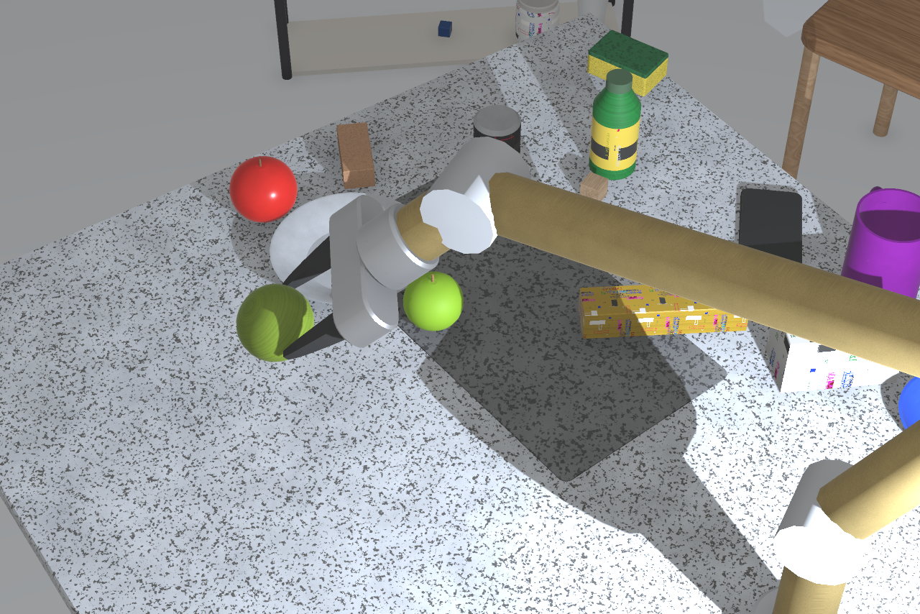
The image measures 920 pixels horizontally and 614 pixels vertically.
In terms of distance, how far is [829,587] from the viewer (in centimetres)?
137.6

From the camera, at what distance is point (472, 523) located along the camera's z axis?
62.52 inches

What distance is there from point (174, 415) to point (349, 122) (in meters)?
0.495

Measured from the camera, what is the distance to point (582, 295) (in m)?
1.746

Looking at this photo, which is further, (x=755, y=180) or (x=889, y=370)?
(x=755, y=180)

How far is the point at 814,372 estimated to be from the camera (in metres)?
1.683

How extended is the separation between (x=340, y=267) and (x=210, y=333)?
13.65 inches

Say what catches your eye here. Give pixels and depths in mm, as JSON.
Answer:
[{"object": "box", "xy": [356, 155], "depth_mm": 1921}, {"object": "block", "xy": [594, 186], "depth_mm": 1888}]

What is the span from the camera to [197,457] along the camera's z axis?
5.400 ft

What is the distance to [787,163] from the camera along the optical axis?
9.049ft

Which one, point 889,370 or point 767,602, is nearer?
point 767,602

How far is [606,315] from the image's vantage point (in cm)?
172.9

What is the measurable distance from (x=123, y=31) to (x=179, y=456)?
6.167 feet

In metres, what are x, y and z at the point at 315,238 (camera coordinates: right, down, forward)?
(-0.165, -0.078, 1.855)

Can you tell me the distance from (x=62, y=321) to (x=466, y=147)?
58.8cm

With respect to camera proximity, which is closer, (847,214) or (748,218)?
(748,218)

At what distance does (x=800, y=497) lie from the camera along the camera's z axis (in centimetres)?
134.4

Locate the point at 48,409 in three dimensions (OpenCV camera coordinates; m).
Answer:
(-0.427, 0.106, 1.690)
